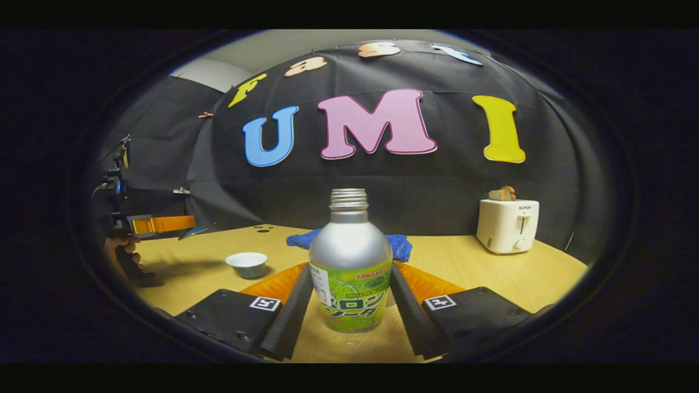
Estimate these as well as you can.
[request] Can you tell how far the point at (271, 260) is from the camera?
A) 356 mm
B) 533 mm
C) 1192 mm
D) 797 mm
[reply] A)
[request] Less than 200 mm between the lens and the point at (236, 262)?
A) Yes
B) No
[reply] B)
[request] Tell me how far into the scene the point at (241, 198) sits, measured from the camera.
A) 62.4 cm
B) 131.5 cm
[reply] A)
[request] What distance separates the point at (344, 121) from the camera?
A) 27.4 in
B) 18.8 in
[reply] B)
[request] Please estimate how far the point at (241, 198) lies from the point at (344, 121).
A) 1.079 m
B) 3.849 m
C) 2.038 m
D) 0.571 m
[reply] D)
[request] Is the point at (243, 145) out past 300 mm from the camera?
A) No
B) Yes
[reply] B)
